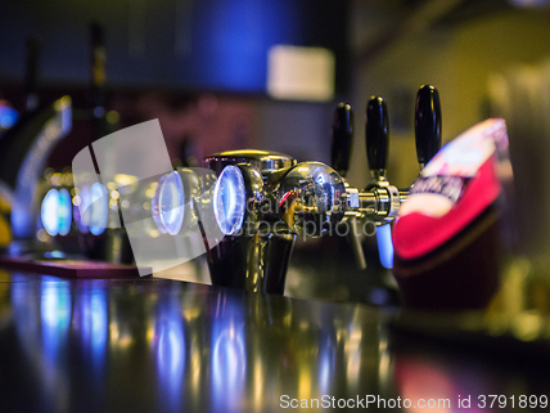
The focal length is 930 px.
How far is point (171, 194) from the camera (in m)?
1.137
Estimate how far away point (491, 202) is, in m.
0.686
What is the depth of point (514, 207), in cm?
66.5
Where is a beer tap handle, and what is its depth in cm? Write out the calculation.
Location: (427, 124)
Edges: (422, 169), (428, 85)
Span in pixels = sqrt((428 - 422)**2 + (169 - 85)**2) = 84 px
True span ~ 9.5 cm
Depth = focal length * true span / span in pixels = 930 * 9.5 / 84 = 105.2 cm
